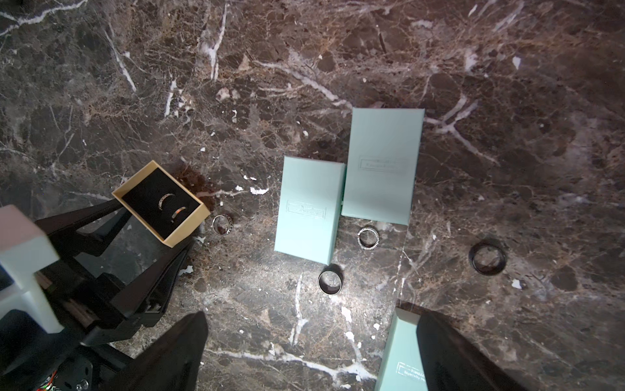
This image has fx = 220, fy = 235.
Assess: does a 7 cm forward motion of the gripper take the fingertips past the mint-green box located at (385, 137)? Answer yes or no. no
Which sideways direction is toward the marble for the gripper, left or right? left
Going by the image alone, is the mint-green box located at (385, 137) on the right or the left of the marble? right
